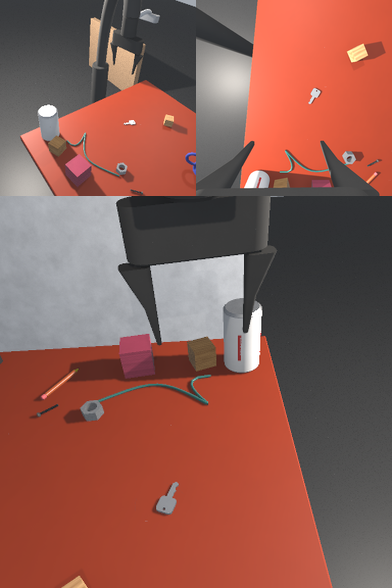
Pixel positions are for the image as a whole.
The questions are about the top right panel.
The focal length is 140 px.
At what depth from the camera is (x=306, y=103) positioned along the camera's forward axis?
1.290 feet

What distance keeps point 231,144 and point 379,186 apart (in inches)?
46.05

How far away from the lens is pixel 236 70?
112.5 cm

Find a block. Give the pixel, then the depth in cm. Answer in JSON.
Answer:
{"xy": [282, 183], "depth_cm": 42.1}

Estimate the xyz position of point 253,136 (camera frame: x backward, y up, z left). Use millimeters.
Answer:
(-414, -115, 120)

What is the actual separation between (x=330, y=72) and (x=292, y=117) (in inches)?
6.55

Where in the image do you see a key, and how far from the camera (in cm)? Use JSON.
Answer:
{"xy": [314, 94], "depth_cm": 38.5}

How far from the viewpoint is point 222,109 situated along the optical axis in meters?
1.188

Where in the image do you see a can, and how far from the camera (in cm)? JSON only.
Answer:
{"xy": [258, 180], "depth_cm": 39.4}

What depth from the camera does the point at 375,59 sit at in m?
0.368

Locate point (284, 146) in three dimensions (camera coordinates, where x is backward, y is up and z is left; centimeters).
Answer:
(-42.0, -14.8, 2.7)

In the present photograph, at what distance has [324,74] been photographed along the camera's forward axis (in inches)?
14.83

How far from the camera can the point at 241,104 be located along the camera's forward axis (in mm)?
1178

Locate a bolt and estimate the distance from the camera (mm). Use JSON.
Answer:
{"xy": [373, 163], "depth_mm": 422}

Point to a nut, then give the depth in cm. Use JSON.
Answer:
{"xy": [350, 159], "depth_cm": 41.8}

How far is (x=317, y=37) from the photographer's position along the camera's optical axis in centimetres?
35.9

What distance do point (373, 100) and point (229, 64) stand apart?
1.072 m

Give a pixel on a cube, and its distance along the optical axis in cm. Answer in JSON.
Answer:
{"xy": [357, 53], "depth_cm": 33.5}

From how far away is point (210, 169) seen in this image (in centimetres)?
130.1
